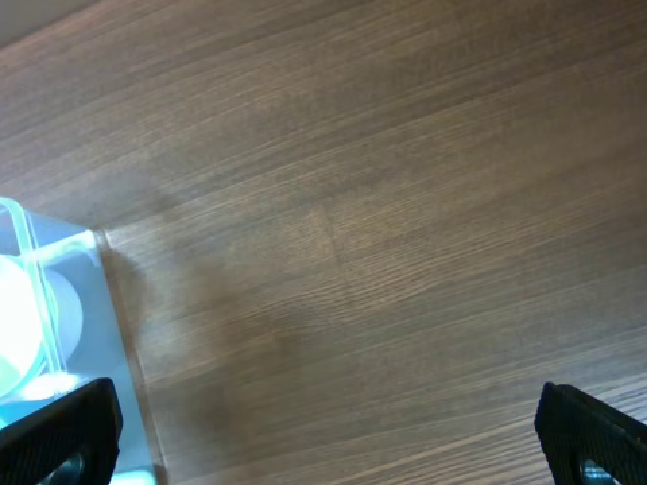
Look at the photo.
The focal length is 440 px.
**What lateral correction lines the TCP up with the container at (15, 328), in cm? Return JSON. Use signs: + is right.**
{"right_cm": -29.5}

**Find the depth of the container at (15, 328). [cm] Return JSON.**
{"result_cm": 39.2}

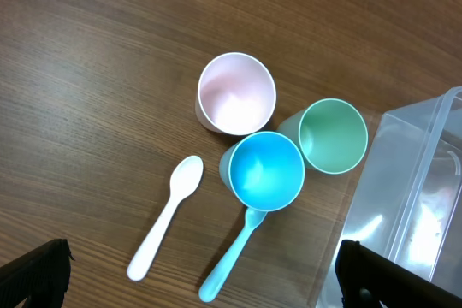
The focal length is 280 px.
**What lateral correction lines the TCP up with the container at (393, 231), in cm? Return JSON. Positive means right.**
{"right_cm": 19.6}

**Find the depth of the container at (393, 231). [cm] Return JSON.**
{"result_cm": 28.5}

